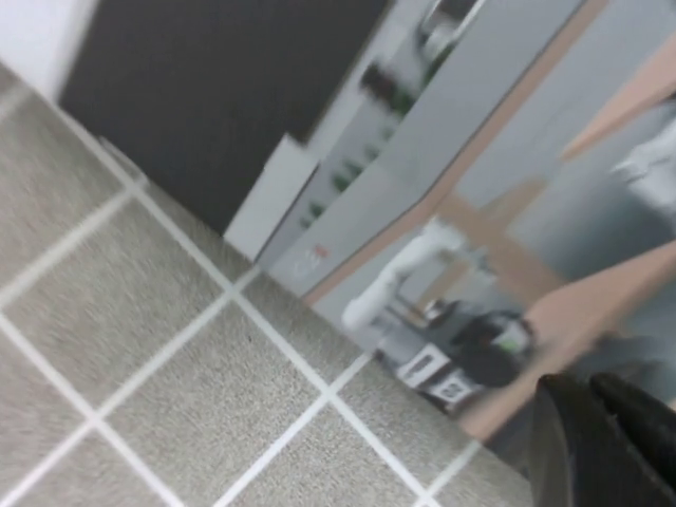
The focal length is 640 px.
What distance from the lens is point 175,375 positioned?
171 mm

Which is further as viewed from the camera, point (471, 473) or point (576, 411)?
point (471, 473)

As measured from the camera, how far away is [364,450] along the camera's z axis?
0.177 metres

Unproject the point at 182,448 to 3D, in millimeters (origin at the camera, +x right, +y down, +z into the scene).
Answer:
(-40, 49, 169)

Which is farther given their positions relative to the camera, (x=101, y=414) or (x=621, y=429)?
(x=101, y=414)

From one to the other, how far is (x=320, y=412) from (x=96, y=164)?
0.092 metres

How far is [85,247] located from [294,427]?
7.4 centimetres

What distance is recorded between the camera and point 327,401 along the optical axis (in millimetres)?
177

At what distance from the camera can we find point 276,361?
17.6 centimetres

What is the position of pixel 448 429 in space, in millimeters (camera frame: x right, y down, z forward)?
(33, 48, 182)

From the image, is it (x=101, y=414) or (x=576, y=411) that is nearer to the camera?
(x=576, y=411)

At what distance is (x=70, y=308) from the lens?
0.169 meters

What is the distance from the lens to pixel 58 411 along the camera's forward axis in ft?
0.541

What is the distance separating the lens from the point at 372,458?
177mm

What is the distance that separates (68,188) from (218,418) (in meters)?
0.074

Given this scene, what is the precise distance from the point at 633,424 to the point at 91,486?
0.131 meters

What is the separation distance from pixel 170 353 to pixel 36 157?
63mm

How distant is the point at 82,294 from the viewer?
0.170 m

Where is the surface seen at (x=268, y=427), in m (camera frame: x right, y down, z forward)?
(-0.018, 0.045, 0.173)

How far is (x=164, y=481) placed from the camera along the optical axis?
167mm
